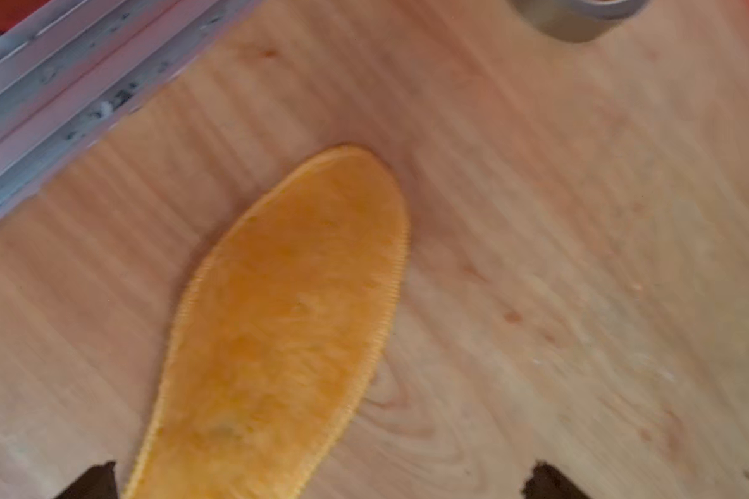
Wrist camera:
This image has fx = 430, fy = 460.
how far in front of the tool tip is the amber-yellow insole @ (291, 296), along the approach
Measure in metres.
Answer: About 0.08 m along the axis.
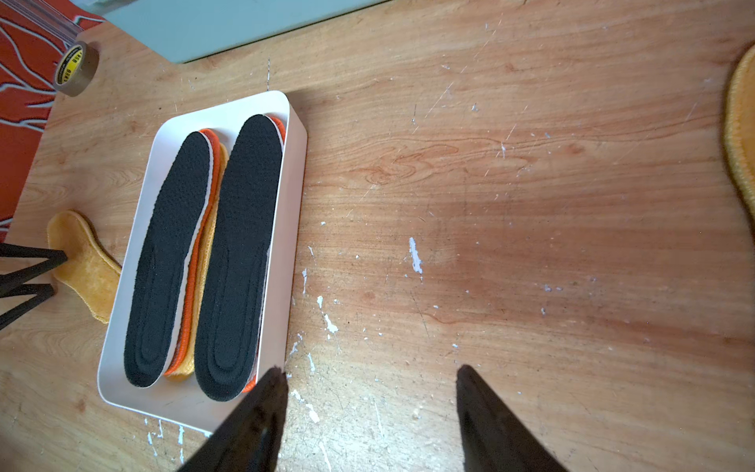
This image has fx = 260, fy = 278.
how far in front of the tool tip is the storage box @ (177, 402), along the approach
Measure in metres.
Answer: About 0.08 m along the axis.
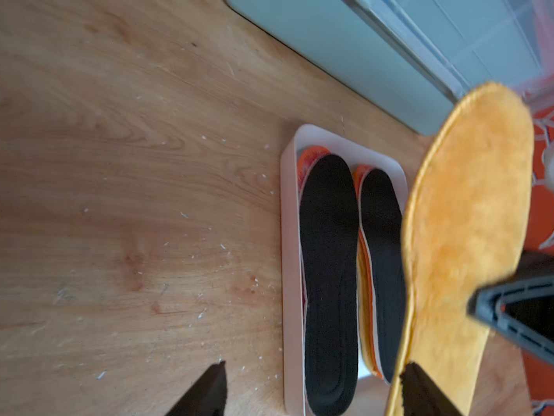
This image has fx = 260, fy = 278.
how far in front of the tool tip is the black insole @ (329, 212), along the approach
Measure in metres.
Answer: About 0.18 m along the axis.
